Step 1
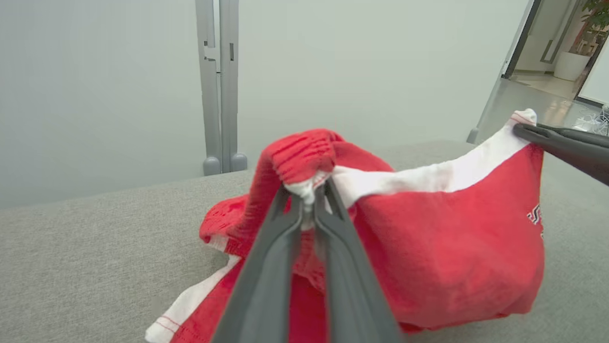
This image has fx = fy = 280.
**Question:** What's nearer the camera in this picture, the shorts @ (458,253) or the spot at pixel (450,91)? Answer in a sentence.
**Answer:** Checking the shorts @ (458,253) against the spot at pixel (450,91), the one with less depth is the shorts @ (458,253).

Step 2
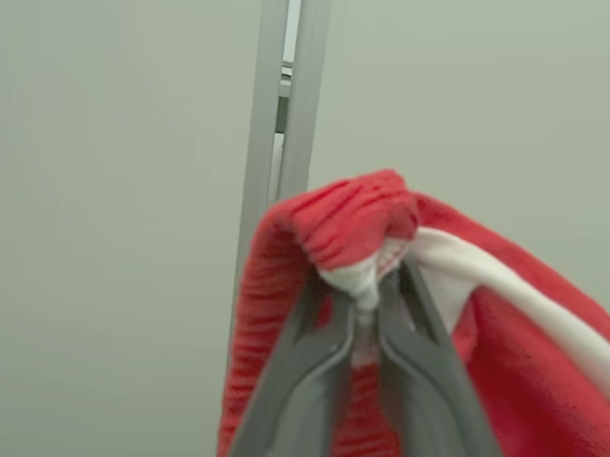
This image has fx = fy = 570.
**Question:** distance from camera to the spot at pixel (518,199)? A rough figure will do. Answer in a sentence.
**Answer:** In camera coordinates, the spot at pixel (518,199) has a depth of 85 cm.

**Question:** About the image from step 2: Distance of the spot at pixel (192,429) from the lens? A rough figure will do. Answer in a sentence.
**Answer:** Measured from the camera, the spot at pixel (192,429) is 77 cm away.

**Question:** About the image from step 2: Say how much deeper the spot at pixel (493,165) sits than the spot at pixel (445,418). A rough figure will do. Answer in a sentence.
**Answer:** The difference in camera distance, the spot at pixel (493,165) minus the spot at pixel (445,418), is 76 cm.

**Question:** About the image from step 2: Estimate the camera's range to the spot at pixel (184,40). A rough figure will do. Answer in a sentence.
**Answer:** The distance between the lens and the spot at pixel (184,40) is 66 cm.

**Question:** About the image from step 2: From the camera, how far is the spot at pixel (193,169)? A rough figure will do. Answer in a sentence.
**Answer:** The image puts the spot at pixel (193,169) at a depth of 70 cm.

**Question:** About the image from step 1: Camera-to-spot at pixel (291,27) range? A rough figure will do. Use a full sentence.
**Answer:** The camera's distance to the spot at pixel (291,27) comes out to 60 cm.

